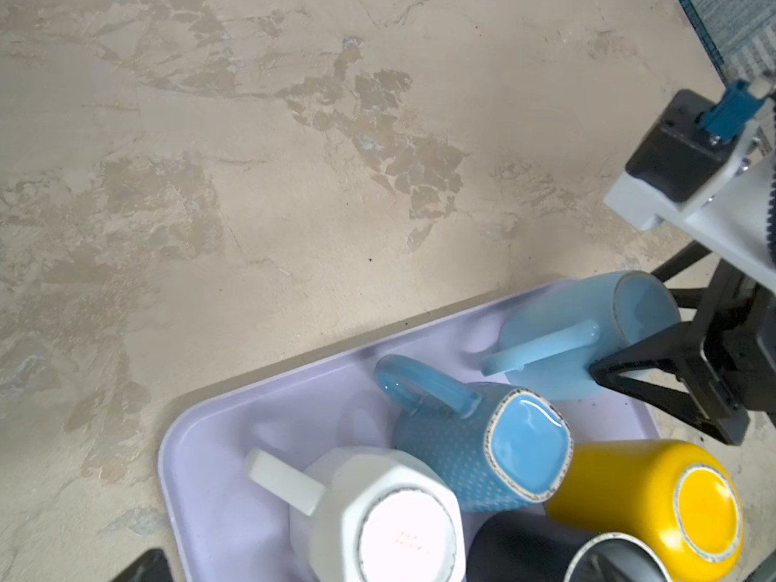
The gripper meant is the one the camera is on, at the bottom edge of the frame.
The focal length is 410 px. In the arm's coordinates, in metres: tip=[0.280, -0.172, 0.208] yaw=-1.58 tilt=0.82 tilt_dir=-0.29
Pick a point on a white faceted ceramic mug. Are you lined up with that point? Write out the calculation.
White faceted ceramic mug: at (377, 533)
Spot straight below the gripper: (324, 534)
Error right in the image ≈ 0.020 m
Error up in the image ≈ 0.001 m
Image right, in the arm's axes = (cos(yaw), sin(yaw)) = (cos(-1.58), sin(-1.58)) = (-0.009, -1.000)
Image up, in the arm's axes = (-sin(yaw), cos(yaw)) = (1.000, -0.009)
Move = error right * image right + error up * image up = 0.020 * (-0.009, -1.000) + 0.001 * (1.000, -0.009) = (0.001, -0.020) m
Target = tip + move = (0.280, -0.172) + (0.001, -0.020) = (0.281, -0.192) m
Distance to move = sqrt(0.001^2 + (-0.020)^2) = 0.02002 m
Lined up (within 0.02 m)? 0.02002 >= 0.02, so no
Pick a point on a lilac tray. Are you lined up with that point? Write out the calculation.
Lilac tray: at (321, 407)
Spot straight below the gripper: (324, 534)
Error right in the image ≈ 0.010 m
Error up in the image ≈ 0.068 m
Image right, in the arm's axes = (cos(yaw), sin(yaw)) = (cos(-1.58), sin(-1.58)) = (-0.009, -1.000)
Image up, in the arm's axes = (-sin(yaw), cos(yaw)) = (1.000, -0.009)
Move = error right * image right + error up * image up = 0.010 * (-0.009, -1.000) + 0.068 * (1.000, -0.009) = (0.068, -0.011) m
Target = tip + move = (0.280, -0.172) + (0.068, -0.011) = (0.348, -0.183) m
Distance to move = sqrt(0.068^2 + (-0.011)^2) = 0.069 m
Lined up (within 0.02 m)? 0.069 >= 0.02, so no
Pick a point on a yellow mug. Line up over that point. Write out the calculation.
Yellow mug: at (655, 490)
Spot straight below the gripper: (324, 534)
Error right in the image ≈ 0.198 m
Error up in the image ≈ 0.015 m
Image right, in the arm's axes = (cos(yaw), sin(yaw)) = (cos(-1.58), sin(-1.58)) = (-0.009, -1.000)
Image up, in the arm's axes = (-sin(yaw), cos(yaw)) = (1.000, -0.009)
Move = error right * image right + error up * image up = 0.198 * (-0.009, -1.000) + 0.015 * (1.000, -0.009) = (0.013, -0.198) m
Target = tip + move = (0.280, -0.172) + (0.013, -0.198) = (0.293, -0.370) m
Distance to move = sqrt(0.013^2 + (-0.198)^2) = 0.198 m
Already lined up (within 0.02 m)? 0.198 >= 0.02, so no
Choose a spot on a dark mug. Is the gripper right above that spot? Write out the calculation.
Dark mug: at (526, 556)
Spot straight below the gripper: (324, 534)
Error right in the image ≈ 0.129 m
Error up in the image ≈ -0.020 m
Image right, in the arm's axes = (cos(yaw), sin(yaw)) = (cos(-1.58), sin(-1.58)) = (-0.009, -1.000)
Image up, in the arm's axes = (-sin(yaw), cos(yaw)) = (1.000, -0.009)
Move = error right * image right + error up * image up = 0.129 * (-0.009, -1.000) + (-0.020) * (1.000, -0.009) = (-0.021, -0.129) m
Target = tip + move = (0.280, -0.172) + (-0.021, -0.129) = (0.259, -0.301) m
Distance to move = sqrt((-0.021)^2 + (-0.129)^2) = 0.131 m
Lined up (within 0.02 m)? 0.131 >= 0.02, so no
